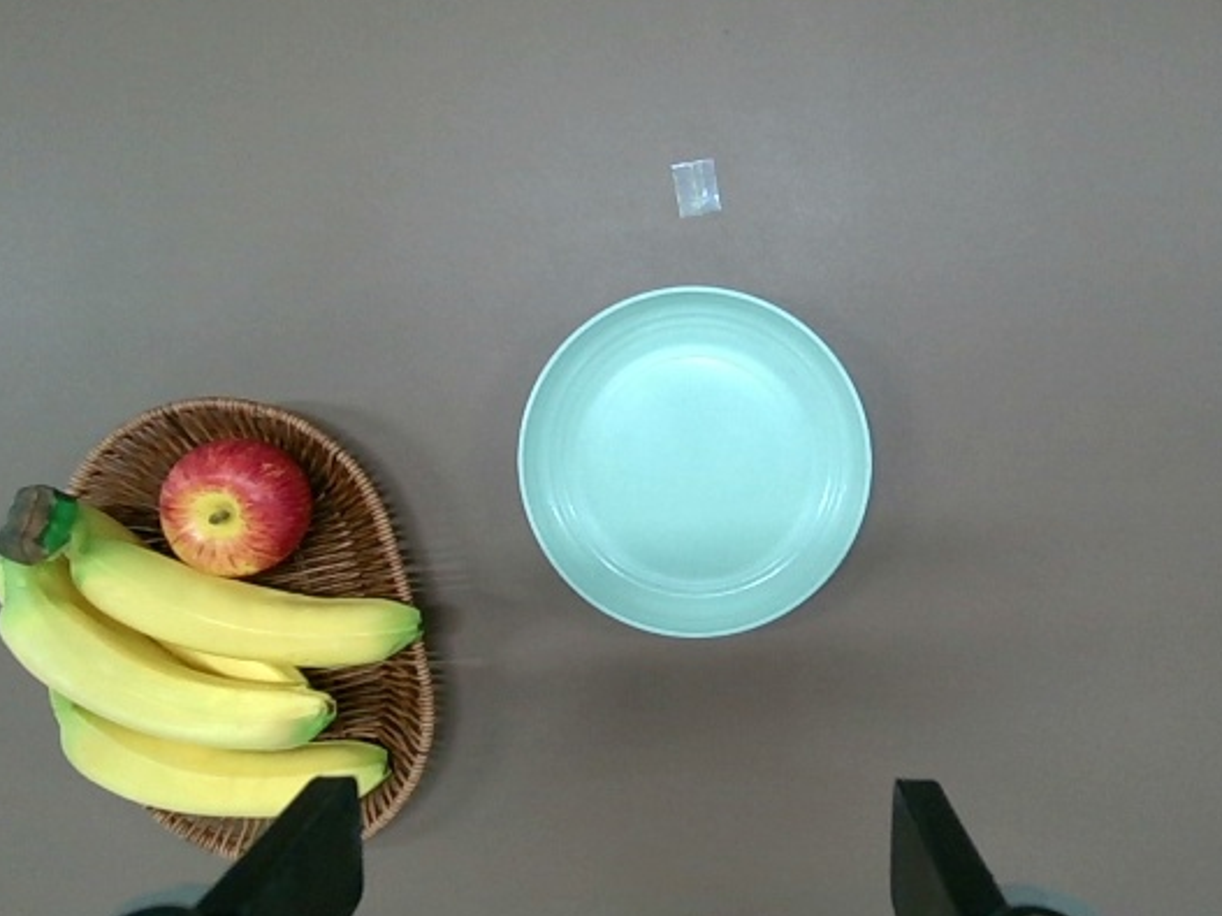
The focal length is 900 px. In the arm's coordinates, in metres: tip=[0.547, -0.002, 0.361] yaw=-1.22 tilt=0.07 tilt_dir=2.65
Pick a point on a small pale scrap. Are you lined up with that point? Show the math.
Small pale scrap: pixel (696, 191)
Spot straight below the gripper: (702, 481)
Offset right in the picture ≈ -0.001 m
Offset up in the picture ≈ 0.164 m
Picture right, in the arm's axes = (cos(yaw), sin(yaw)) = (cos(-1.22), sin(-1.22)) = (0.344, -0.939)
Picture up, in the arm's axes = (-sin(yaw), cos(yaw)) = (0.939, 0.344)
Move = offset right × picture right + offset up × picture up = -0.001 × (0.344, -0.939) + 0.164 × (0.939, 0.344) = (0.154, 0.057) m
Target = tip + move = (0.547, -0.002) + (0.154, 0.057) = (0.701, 0.055) m
Distance to move = √(0.154² + 0.057²) = 0.164 m
Lined up (within 0.02 m)? 0.164 ≥ 0.02, so no
